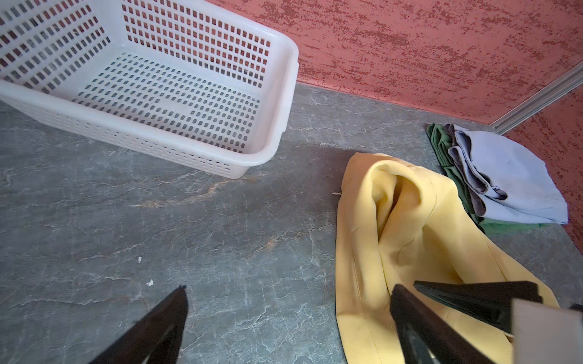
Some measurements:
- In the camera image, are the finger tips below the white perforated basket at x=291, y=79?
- Yes.
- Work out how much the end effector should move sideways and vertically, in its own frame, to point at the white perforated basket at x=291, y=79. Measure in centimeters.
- Right by 0.3 centimeters and up by 7.6 centimeters.
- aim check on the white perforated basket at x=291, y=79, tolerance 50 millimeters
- no
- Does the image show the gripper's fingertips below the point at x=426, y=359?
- No.
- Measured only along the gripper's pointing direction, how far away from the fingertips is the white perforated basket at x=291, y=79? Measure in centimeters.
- Roughly 26.9 centimeters.
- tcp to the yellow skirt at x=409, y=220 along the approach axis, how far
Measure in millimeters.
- 129 millimeters.
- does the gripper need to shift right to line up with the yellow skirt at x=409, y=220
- yes
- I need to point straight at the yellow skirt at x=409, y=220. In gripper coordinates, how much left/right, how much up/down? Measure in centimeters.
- Right by 13.9 centimeters and down by 5.8 centimeters.
